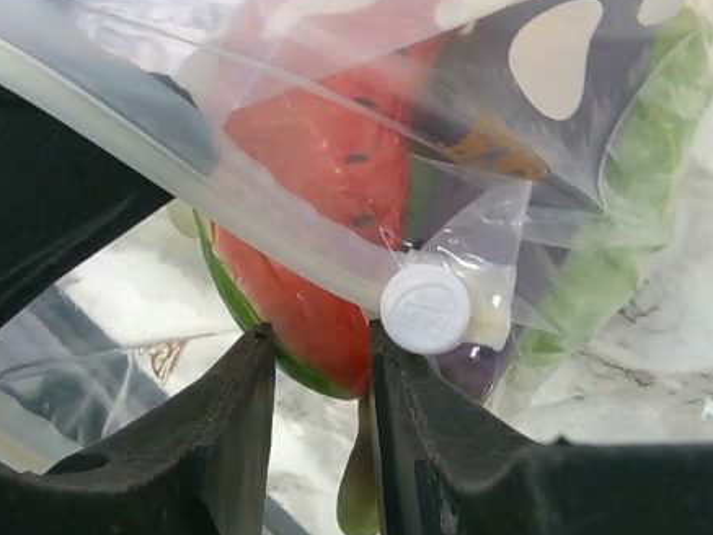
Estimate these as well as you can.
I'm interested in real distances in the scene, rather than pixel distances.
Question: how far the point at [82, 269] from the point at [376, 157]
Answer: Roughly 39.4 cm in a straight line.

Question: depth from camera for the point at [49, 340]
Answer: It's about 47.2 cm away.

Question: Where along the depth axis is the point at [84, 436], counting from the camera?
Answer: About 43.3 cm from the camera.

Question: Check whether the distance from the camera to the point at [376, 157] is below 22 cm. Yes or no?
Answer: yes

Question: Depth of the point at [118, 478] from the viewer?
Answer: Somewhere near 6.4 cm.

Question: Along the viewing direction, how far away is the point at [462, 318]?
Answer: Close to 11.0 cm.

